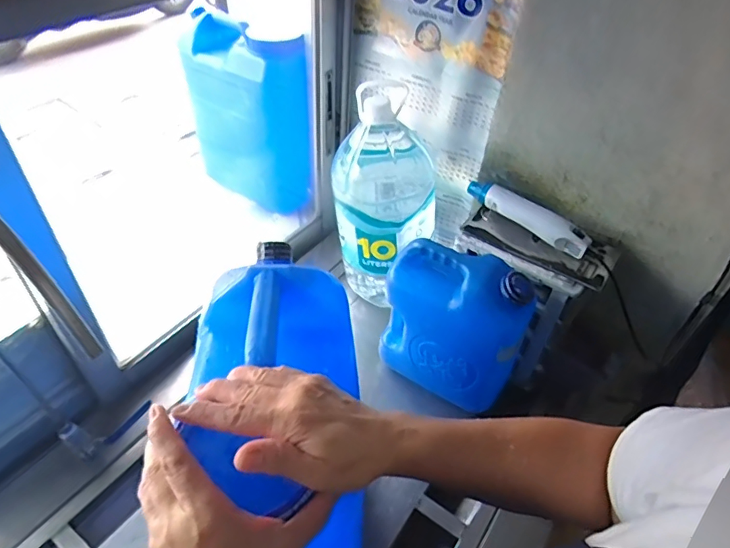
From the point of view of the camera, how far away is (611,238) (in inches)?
32.94

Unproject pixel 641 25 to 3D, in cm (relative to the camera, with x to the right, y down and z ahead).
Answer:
(36.7, -32.9, 66.1)

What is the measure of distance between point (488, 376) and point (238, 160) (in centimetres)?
73.6

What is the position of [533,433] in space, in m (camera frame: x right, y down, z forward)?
(0.134, 0.127, 0.398)

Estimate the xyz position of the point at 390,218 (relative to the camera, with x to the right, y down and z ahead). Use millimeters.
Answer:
(45, -96, 870)

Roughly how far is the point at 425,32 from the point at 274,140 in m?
0.449

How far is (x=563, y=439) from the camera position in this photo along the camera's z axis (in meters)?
0.400

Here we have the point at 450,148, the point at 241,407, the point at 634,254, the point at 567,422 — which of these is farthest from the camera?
the point at 450,148

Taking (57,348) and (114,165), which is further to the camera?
(114,165)

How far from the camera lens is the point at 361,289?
104.0 cm

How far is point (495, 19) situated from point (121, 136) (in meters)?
1.869

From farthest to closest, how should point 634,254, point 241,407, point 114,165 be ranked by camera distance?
point 114,165 > point 634,254 > point 241,407

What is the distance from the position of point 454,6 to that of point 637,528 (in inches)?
30.29

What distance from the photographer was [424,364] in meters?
0.832

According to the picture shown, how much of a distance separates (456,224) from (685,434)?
2.495 ft

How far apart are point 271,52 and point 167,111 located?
4.707ft

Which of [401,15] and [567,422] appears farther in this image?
[401,15]

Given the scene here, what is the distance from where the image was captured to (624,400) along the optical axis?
0.965 m

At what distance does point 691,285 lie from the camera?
2.629ft

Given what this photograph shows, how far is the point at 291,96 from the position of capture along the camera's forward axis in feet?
3.553

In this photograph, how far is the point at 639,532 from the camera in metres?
0.261

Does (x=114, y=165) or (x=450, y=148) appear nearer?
(x=450, y=148)

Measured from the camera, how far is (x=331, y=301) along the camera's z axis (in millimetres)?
548
